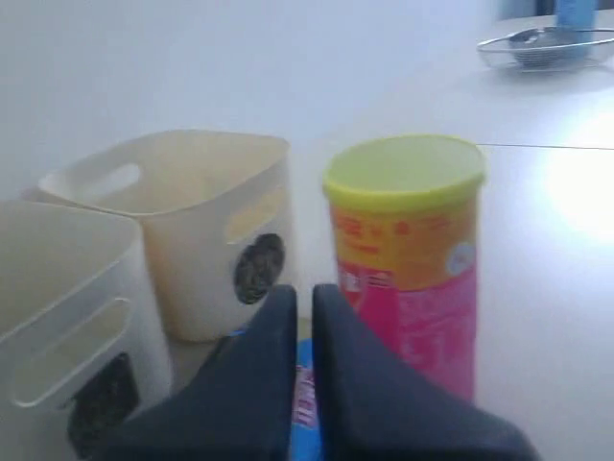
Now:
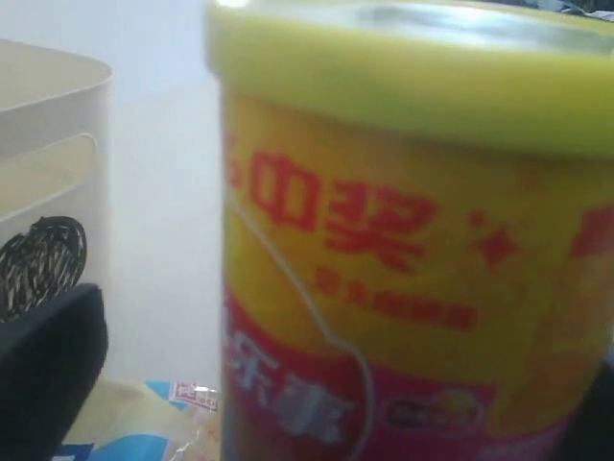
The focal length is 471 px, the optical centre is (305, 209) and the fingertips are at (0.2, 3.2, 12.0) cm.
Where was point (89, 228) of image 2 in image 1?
[284, 237]
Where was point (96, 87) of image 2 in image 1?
[281, 159]
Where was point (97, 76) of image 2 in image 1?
[281, 152]
